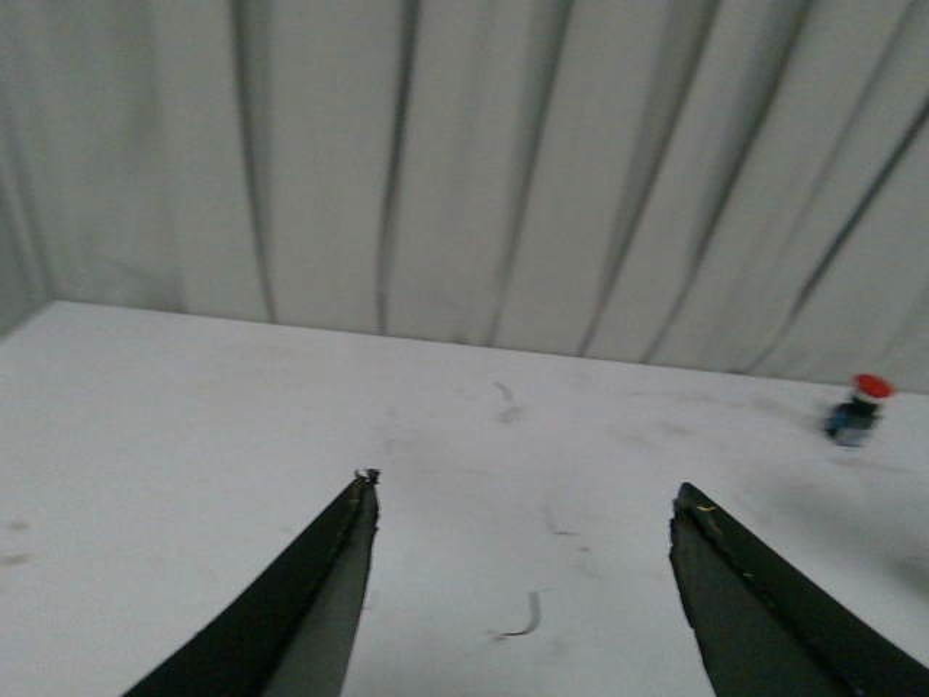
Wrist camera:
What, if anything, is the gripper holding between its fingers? Nothing
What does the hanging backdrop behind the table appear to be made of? Fabric
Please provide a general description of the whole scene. The photo shows a mostly bare white surface with several dark scuffs and marks, in front of a pleated grey curtain. A small dark object with a red top stands near the right edge. Two dark gripper fingers extend into view from the bottom.
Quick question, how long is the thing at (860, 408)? 8.2 cm
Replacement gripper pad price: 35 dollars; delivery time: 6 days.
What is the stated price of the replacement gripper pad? 35 dollars
